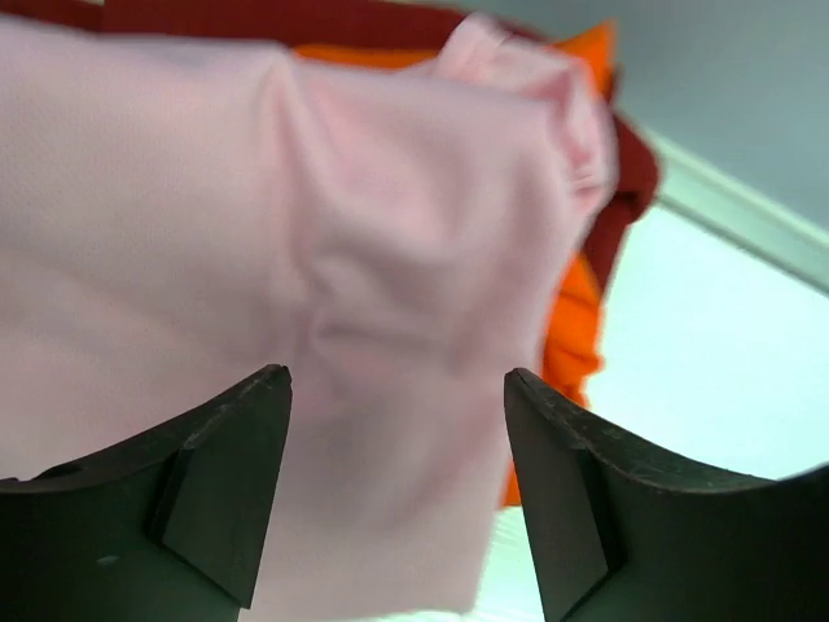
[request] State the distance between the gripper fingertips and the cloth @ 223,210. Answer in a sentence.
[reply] It's 0.078 metres.
